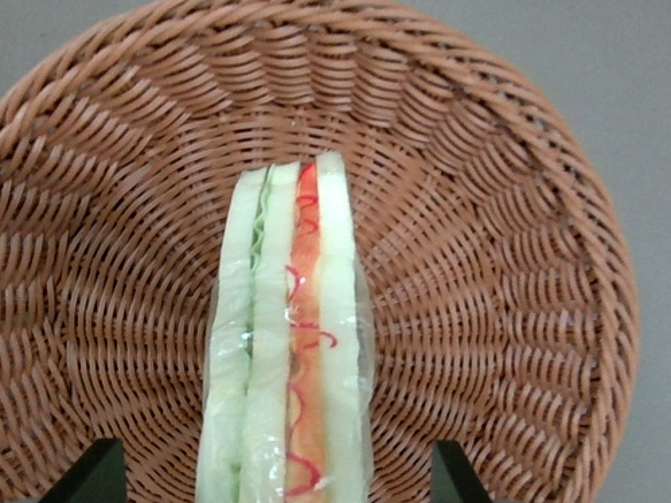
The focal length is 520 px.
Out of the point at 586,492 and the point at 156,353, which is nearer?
the point at 586,492

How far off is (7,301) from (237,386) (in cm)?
13.2

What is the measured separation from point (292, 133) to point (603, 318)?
5.99 inches

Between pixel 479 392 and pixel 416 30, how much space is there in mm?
167

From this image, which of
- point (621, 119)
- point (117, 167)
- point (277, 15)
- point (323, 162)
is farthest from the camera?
point (621, 119)

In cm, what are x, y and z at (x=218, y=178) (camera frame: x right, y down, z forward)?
(-5.3, -3.3, 23.8)

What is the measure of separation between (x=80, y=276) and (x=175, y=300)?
0.152 feet

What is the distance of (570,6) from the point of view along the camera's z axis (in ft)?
0.822

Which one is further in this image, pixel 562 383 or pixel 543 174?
pixel 562 383

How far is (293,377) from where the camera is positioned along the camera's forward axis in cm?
16.0

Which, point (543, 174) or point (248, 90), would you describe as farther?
point (248, 90)

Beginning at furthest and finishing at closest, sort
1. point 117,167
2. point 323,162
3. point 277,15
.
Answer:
point 117,167 → point 323,162 → point 277,15

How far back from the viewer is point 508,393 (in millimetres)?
252

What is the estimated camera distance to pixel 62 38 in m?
0.241

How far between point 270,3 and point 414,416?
192 mm

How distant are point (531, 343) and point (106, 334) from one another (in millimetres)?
201

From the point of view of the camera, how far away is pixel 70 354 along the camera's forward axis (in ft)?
0.808

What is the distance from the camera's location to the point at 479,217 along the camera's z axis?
0.819 feet

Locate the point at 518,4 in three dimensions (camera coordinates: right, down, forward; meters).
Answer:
(0.084, -0.114, 0.249)

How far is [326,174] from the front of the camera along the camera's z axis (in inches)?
8.30

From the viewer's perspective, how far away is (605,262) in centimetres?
20.3

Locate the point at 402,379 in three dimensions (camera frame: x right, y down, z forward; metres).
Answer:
(0.032, 0.062, 0.251)

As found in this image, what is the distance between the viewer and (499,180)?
22.5 centimetres
